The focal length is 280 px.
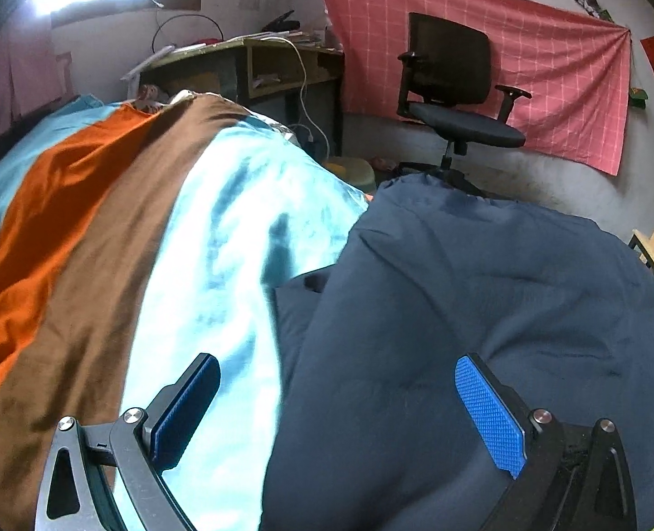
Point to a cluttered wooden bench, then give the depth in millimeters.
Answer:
[252, 61], 518 millimeters

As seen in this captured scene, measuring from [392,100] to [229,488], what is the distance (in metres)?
1.61

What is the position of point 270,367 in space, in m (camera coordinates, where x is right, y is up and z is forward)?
(-0.037, -0.067, 0.173)

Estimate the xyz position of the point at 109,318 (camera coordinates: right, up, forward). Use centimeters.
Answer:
(-19.6, -4.5, 19.1)

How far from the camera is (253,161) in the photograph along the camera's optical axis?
27.0 centimetres

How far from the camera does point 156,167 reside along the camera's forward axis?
286 millimetres

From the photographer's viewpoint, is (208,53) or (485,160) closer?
(208,53)

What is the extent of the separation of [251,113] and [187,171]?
0.22 meters

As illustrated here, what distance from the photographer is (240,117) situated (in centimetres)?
36.3

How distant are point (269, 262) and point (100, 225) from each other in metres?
0.24

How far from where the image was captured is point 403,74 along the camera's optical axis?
3.050 feet

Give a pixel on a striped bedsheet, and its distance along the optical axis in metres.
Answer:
(106,224), 0.251 metres

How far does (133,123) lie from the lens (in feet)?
1.19

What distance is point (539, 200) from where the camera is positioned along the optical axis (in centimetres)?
140.9

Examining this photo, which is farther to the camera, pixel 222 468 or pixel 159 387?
pixel 159 387

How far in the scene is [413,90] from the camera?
3.732ft

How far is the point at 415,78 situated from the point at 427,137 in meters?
0.43

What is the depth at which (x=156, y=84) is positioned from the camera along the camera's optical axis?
500 mm

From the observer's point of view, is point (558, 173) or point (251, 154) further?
point (558, 173)
